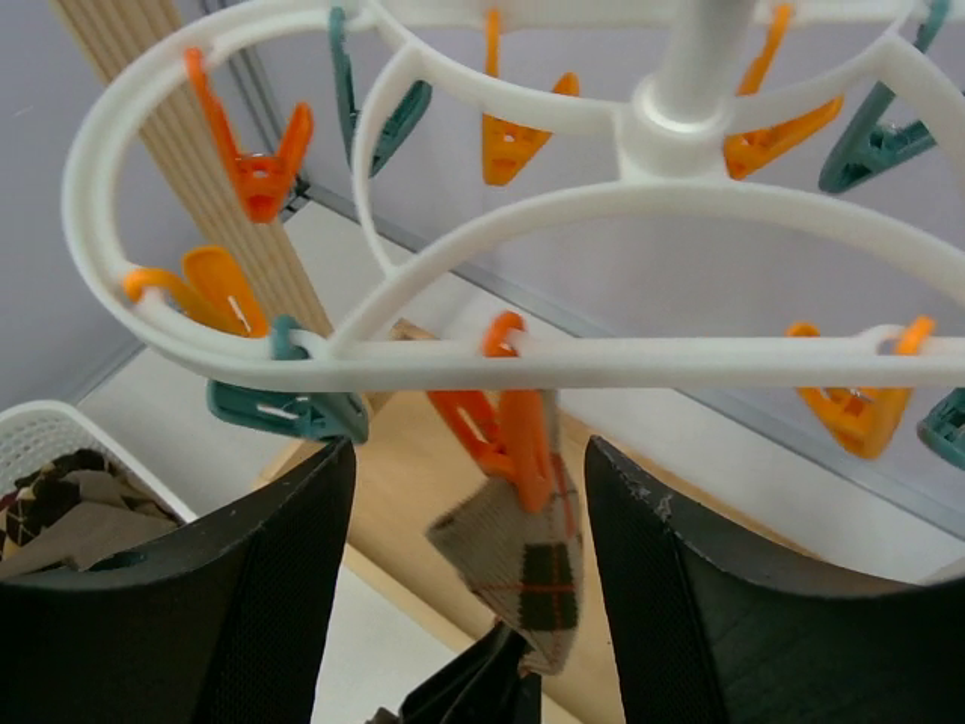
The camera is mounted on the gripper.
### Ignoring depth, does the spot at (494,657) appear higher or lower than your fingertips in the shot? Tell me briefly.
In the shot, the spot at (494,657) appears lower than the fingertips.

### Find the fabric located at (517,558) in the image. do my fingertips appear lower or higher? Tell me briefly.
The fingertips are higher in the image.

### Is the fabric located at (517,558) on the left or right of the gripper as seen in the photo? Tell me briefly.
Relative to my fingers, the fabric located at (517,558) is on my right.

